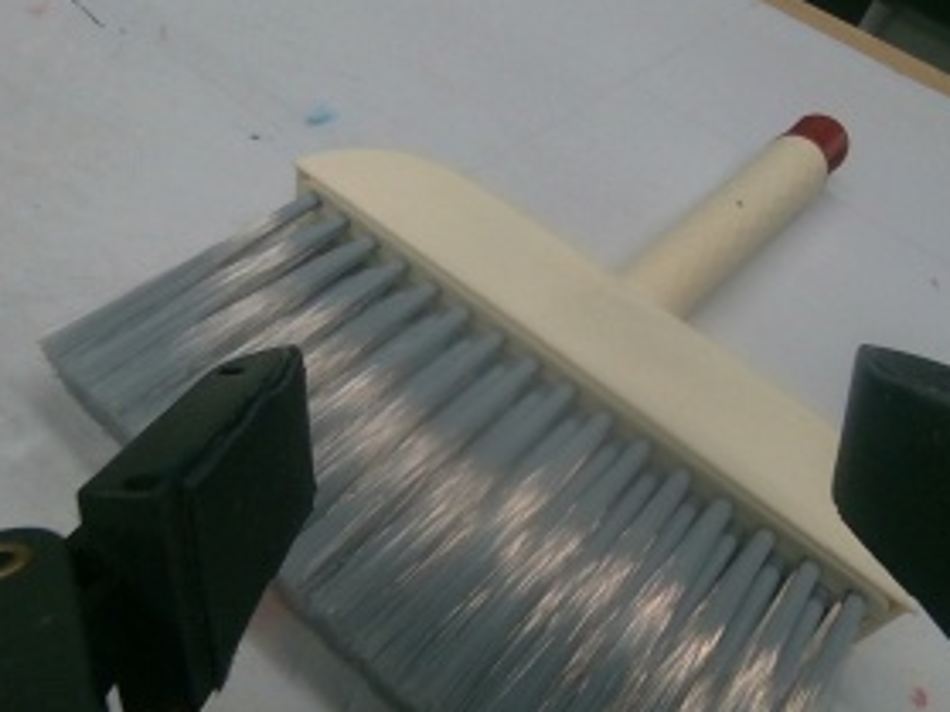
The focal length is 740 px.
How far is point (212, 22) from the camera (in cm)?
24.8
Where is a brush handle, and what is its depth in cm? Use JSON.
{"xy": [740, 216], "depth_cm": 21.9}
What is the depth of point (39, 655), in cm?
5.2
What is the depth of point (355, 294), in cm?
16.0
